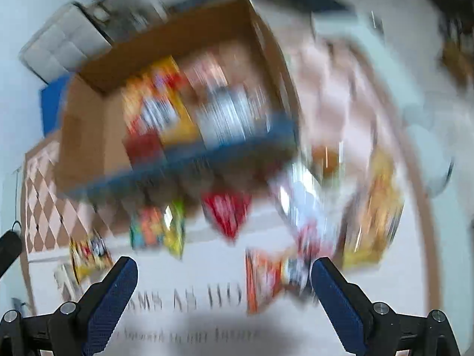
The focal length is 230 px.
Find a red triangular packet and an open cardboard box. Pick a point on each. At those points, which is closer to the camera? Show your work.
Red triangular packet: at (227, 211), depth ≈ 28.7 cm
Open cardboard box: at (90, 135), depth ≈ 35.0 cm
Comparison: 28.7 < 35.0
Answer: red triangular packet
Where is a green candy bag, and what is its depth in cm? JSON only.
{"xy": [158, 229], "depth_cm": 30.3}
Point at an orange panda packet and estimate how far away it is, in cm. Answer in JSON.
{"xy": [265, 282], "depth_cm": 25.0}
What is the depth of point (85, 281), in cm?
34.6
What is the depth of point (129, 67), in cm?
34.9
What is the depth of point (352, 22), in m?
0.302
